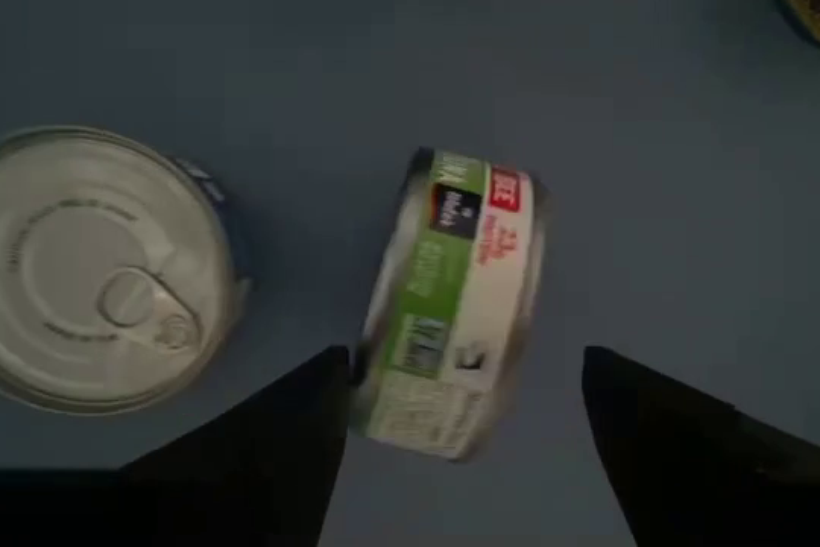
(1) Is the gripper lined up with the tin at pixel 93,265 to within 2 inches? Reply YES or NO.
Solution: NO.
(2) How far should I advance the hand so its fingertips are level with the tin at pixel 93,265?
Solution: About 3.8 centimeters.
